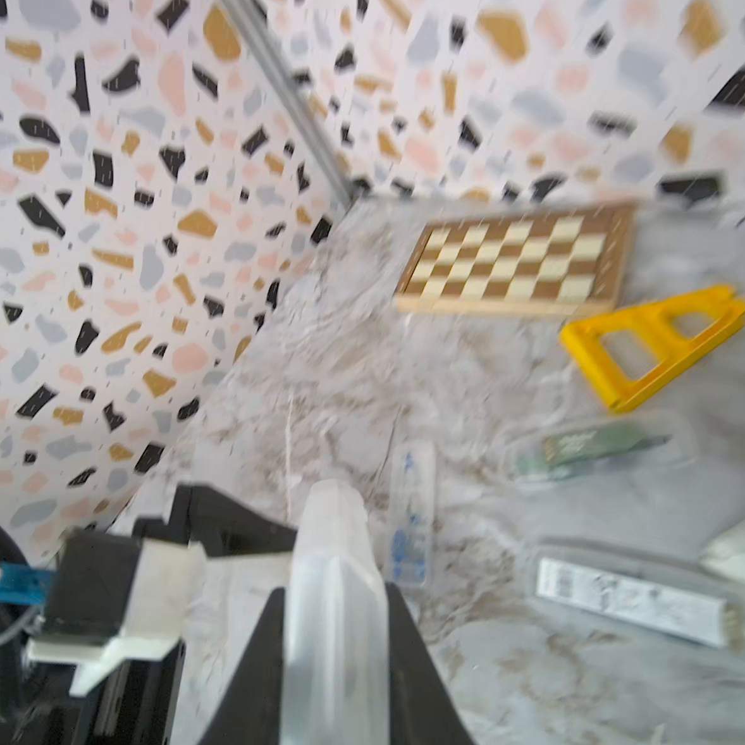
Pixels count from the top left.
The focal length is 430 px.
What's the span of the chessboard along its longest direction, in mm?
Answer: 237
Estimate depth: the chessboard. (in mm)
Answer: 446
